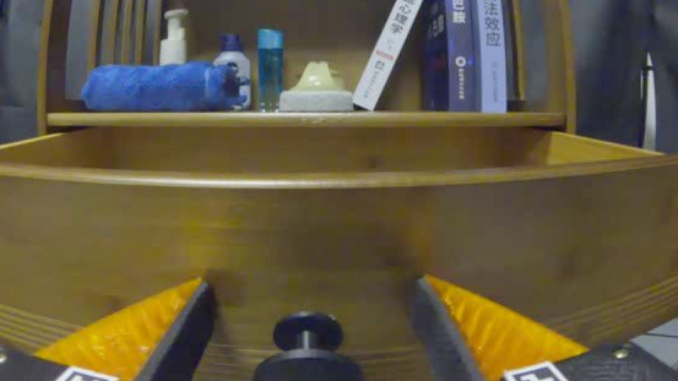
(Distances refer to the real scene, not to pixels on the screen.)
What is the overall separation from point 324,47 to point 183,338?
0.651 metres

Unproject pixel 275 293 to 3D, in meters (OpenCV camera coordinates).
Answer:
(-0.025, 0.048, 0.156)

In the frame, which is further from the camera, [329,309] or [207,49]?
[207,49]

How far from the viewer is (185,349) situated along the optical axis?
0.113 m

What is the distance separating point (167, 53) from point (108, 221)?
1.714 ft

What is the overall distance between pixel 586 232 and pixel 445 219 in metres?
0.076

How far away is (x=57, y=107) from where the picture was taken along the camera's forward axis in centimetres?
33.9

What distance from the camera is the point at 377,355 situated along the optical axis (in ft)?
0.559

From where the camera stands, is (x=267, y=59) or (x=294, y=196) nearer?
(x=294, y=196)

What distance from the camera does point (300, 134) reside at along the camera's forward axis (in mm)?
413

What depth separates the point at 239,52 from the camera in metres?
0.594

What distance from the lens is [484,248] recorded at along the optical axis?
0.157m

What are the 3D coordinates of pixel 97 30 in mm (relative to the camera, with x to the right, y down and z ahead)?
(-303, -220, 397)

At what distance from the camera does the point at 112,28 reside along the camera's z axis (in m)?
0.434

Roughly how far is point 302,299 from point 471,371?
83 mm

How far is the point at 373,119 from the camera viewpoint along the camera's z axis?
1.159 feet

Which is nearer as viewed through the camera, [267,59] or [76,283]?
[76,283]

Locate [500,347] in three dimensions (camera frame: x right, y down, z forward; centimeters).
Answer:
(4.7, 5.4, 10.2)

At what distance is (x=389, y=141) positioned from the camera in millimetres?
424

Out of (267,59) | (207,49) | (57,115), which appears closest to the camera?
(57,115)

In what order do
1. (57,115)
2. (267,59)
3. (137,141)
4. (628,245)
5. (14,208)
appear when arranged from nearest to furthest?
(14,208), (628,245), (57,115), (137,141), (267,59)

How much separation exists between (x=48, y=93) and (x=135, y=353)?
1.200 feet

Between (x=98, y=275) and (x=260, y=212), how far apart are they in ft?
0.273
